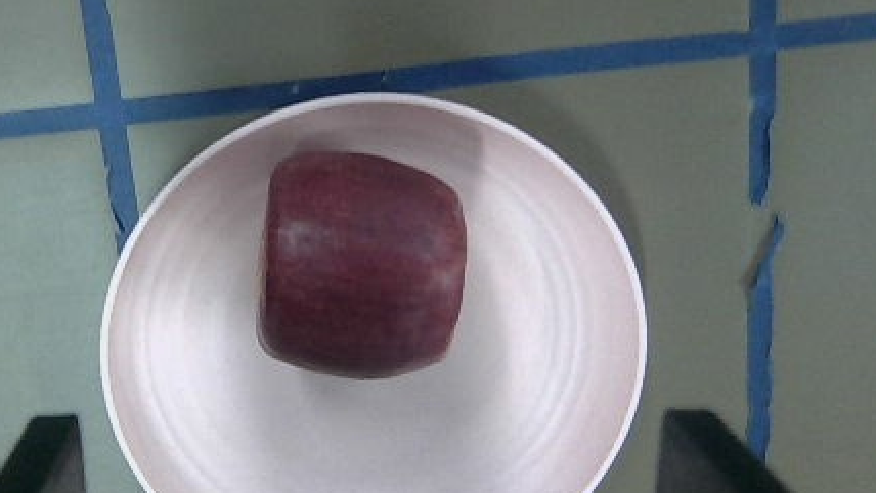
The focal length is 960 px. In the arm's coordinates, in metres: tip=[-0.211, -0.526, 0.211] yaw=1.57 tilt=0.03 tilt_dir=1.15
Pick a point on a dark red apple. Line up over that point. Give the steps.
Dark red apple: at (361, 293)
Going straight down, the gripper lands at: (334, 240)
Error right in the picture ≈ 0.008 m
Error up in the picture ≈ -0.016 m
Picture right, in the arm's axes = (cos(yaw), sin(yaw)) = (cos(1.57), sin(1.57)) = (0.001, 1.000)
Picture up, in the arm's axes = (-sin(yaw), cos(yaw)) = (-1.000, 0.001)
Move = error right × picture right + error up × picture up = 0.008 × (0.001, 1.000) + (-0.016) × (-1.000, 0.001) = (0.016, 0.008) m
Goal = tip + move = (-0.211, -0.526) + (0.016, 0.008) = (-0.195, -0.518) m
Distance to move = √(0.016² + 0.008²) = 0.018 m
Lined up already (within 0.02 m)? 0.018 < 0.02, so yes
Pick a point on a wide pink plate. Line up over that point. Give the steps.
Wide pink plate: at (408, 485)
Going straight down, the gripper lands at: (334, 240)
Error right in the picture ≈ 0.032 m
Error up in the picture ≈ -0.120 m
Picture right, in the arm's axes = (cos(yaw), sin(yaw)) = (cos(1.57), sin(1.57)) = (0.001, 1.000)
Picture up, in the arm's axes = (-sin(yaw), cos(yaw)) = (-1.000, 0.001)
Move = error right × picture right + error up × picture up = 0.032 × (0.001, 1.000) + (-0.120) × (-1.000, 0.001) = (0.120, 0.032) m
Goal = tip + move = (-0.211, -0.526) + (0.120, 0.032) = (-0.091, -0.494) m
Distance to move = √(0.120² + 0.032²) = 0.124 m
Lined up already (within 0.02 m)? 0.124 ≥ 0.02, so no
